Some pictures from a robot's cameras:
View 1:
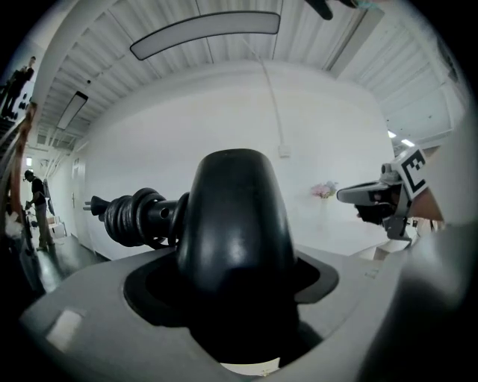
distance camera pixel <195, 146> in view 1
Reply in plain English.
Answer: Around 924 mm.
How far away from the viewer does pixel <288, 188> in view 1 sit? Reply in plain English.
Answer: That's 854 mm.
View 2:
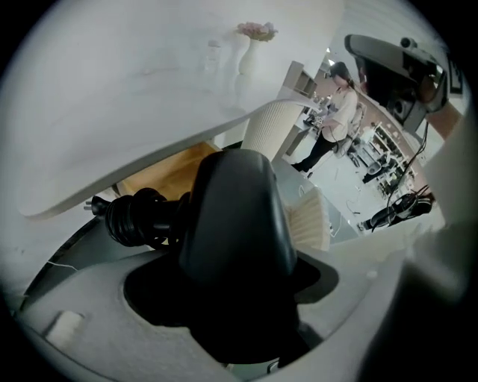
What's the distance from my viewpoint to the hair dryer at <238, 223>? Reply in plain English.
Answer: The depth is 89 mm.
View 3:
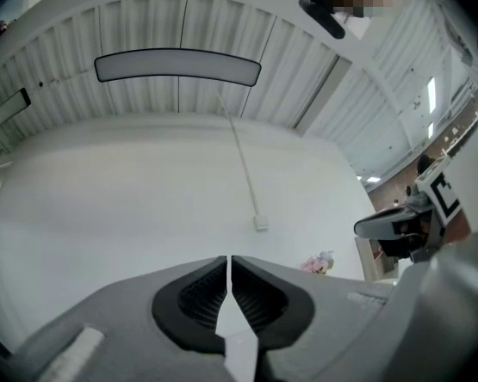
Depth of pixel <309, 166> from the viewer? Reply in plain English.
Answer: Roughly 1320 mm from the viewpoint.
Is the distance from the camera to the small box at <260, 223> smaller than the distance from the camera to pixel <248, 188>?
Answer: yes
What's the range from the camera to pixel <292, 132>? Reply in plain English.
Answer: About 1662 mm from the camera.
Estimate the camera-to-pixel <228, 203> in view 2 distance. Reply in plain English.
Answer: I'd say 95 mm.
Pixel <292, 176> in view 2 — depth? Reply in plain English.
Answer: I'd estimate 1193 mm.
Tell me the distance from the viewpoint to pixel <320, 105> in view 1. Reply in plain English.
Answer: Depth: 839 mm.
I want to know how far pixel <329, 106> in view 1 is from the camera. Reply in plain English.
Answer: Approximately 831 mm.
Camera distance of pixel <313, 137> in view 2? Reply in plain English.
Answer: 2749 mm from the camera.
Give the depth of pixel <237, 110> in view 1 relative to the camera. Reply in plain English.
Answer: Close to 900 mm.
